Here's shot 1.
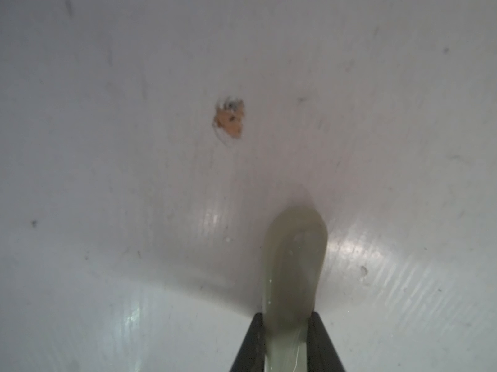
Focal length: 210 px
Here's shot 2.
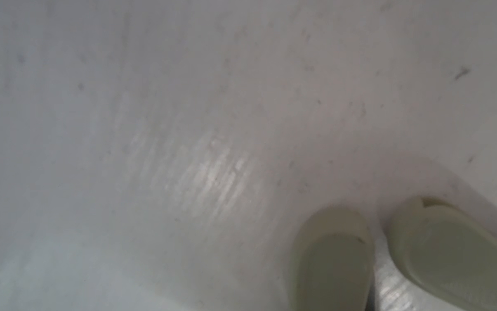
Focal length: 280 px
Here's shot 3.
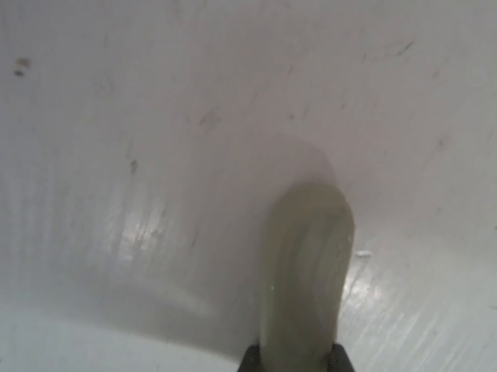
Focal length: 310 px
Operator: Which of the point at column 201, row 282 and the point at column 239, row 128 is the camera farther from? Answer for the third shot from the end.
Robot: the point at column 201, row 282
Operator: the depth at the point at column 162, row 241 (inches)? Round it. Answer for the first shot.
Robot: 3 inches
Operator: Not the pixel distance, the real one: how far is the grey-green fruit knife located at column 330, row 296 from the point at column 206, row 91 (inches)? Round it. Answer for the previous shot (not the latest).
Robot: 2 inches
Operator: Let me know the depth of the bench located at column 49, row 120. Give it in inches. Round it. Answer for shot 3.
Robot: 3 inches
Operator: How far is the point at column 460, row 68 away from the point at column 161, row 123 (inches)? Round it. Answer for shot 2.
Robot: 3 inches
